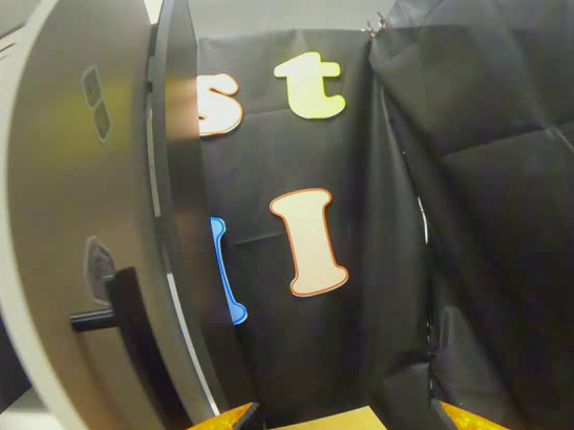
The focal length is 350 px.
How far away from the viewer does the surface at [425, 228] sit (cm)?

81.4 centimetres

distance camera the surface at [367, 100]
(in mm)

914 millimetres

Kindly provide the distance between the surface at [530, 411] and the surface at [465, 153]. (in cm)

62.9 centimetres

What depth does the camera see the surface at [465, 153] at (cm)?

56.8 centimetres

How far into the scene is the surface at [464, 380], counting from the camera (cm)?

68.9 centimetres

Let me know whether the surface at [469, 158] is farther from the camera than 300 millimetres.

yes

